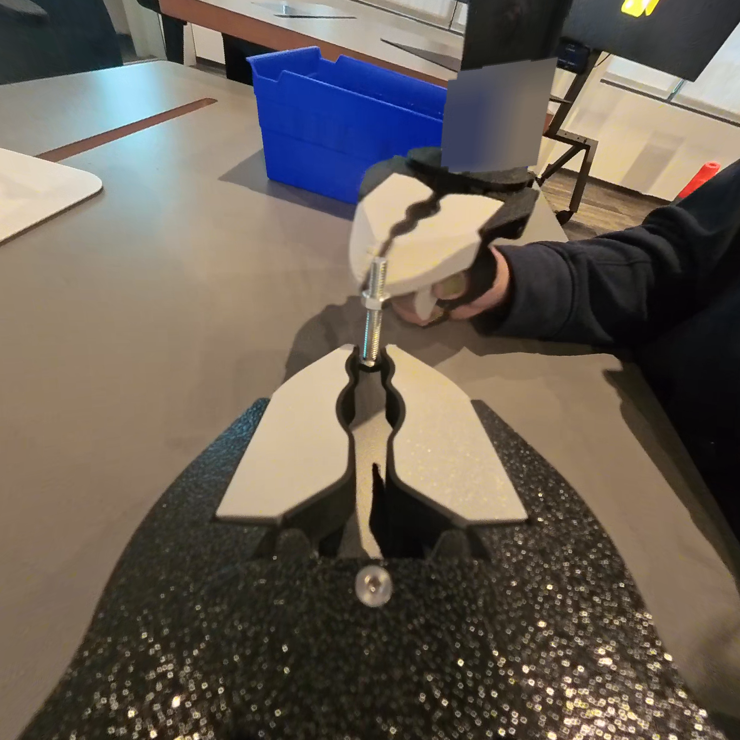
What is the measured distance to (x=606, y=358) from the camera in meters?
0.285

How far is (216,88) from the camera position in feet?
1.849

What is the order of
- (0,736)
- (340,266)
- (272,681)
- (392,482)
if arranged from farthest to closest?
(340,266)
(0,736)
(392,482)
(272,681)

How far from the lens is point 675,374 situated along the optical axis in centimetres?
25.1

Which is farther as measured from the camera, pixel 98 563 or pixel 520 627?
pixel 98 563

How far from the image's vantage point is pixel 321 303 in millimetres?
251

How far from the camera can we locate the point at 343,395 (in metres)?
0.097

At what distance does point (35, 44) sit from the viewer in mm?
705

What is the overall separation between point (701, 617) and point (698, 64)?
10.526 ft

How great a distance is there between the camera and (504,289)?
0.251m

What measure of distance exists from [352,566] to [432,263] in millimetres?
111

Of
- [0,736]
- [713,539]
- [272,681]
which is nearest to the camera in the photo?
[272,681]

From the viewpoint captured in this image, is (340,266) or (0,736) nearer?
(0,736)

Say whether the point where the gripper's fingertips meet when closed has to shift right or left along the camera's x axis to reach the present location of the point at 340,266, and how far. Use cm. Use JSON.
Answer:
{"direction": "left", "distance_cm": 2.7}

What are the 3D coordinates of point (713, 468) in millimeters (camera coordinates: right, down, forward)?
(237, 68, 214)

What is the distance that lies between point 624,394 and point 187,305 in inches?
13.69

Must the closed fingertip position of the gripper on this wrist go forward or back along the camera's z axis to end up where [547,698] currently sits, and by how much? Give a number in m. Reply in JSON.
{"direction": "back", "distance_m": 0.105}

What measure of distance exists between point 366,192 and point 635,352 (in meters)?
0.303

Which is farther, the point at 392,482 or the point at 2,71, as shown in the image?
the point at 2,71

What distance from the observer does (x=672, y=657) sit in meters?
0.144

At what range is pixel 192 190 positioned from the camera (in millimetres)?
319

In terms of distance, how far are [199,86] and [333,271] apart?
21.90 inches

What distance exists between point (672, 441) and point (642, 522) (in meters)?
0.088

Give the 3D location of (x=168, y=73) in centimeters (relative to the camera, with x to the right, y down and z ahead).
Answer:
(-36.2, -53.3, 55.9)

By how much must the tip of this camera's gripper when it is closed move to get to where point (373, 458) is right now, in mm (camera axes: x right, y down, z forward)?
(2, 59, 32)

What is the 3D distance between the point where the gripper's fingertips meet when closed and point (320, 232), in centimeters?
22.8

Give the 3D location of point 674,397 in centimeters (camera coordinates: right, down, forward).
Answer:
(24.5, 2.2, 25.0)
